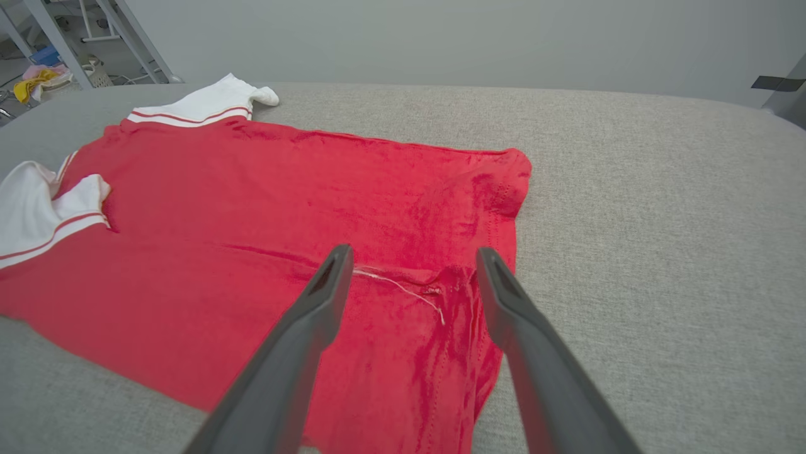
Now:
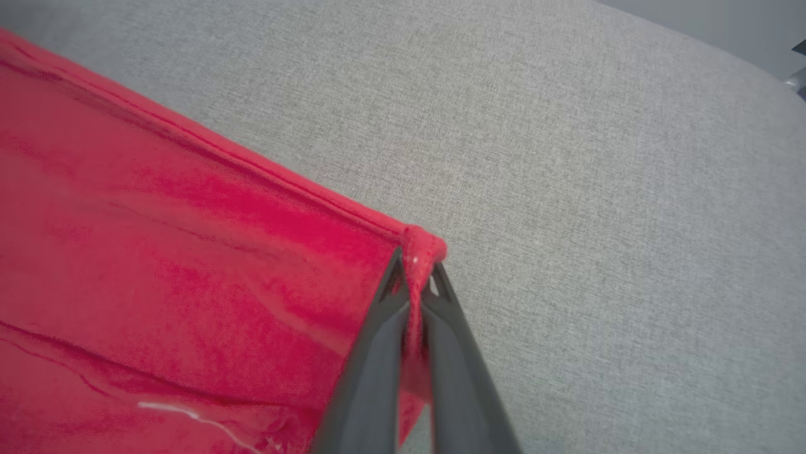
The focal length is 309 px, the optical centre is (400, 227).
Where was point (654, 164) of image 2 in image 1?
[670, 177]
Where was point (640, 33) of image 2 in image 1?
[621, 100]
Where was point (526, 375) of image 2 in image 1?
[635, 348]
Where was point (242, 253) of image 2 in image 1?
[377, 283]
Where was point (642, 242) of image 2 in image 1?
[687, 231]
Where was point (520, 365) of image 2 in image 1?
[626, 340]
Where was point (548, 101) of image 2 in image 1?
[569, 152]
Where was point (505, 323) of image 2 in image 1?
[599, 308]
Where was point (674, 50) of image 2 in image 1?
[652, 104]
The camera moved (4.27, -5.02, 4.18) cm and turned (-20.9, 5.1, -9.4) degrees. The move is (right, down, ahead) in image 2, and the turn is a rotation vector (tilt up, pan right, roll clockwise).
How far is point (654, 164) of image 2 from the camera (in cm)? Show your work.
Match in image 1: (670, 177)
Lens distortion: too large to triangulate
Estimated depth: about 18.2 cm
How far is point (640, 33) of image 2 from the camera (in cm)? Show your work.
Match in image 1: (621, 100)
Lens distortion: too large to triangulate
Estimated depth: about 22.6 cm
